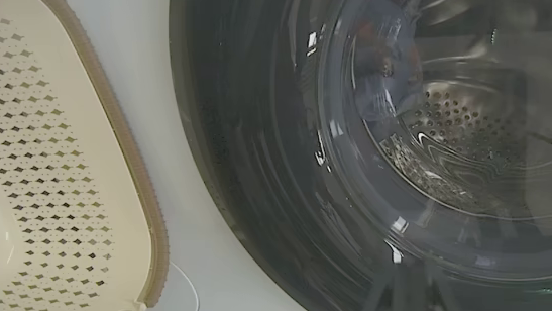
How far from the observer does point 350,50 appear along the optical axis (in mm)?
357

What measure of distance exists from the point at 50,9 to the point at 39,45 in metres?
0.04

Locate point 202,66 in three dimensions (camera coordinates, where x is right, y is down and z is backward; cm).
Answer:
(-4.6, -5.9, -35.7)

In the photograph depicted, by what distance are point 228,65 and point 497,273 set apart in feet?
0.83

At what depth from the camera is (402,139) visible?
371mm

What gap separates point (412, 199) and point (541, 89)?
13.2 cm

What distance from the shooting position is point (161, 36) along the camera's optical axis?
397mm

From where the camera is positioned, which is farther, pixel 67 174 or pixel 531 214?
pixel 67 174

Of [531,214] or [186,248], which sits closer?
[531,214]

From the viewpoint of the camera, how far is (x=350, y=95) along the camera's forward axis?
0.37m

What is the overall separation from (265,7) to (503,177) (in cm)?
20.7

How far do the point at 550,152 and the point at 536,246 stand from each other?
0.08 metres

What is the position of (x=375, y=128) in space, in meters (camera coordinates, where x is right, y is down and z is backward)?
(0.076, -0.021, -0.374)

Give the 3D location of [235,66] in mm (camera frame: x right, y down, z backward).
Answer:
(-25, -59, -349)

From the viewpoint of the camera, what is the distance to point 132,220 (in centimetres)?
46.8

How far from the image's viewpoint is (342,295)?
0.39 metres

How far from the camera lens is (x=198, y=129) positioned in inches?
15.07

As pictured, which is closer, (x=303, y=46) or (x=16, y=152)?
(x=303, y=46)

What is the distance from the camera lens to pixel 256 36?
33.8cm

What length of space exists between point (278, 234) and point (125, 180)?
14.5cm

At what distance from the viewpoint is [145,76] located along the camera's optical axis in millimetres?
420
